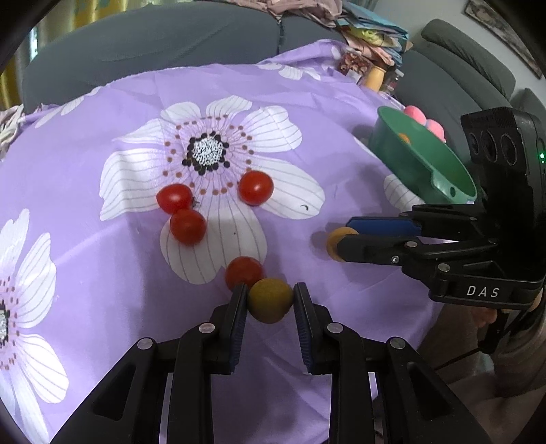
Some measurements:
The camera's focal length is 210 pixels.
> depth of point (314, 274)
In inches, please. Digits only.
6.6
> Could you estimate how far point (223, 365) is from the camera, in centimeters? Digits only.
6.4
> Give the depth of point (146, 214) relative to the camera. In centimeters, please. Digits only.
14.2
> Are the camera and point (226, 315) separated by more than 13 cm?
No.
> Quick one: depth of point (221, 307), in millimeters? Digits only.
98
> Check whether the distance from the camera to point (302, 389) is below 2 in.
No.
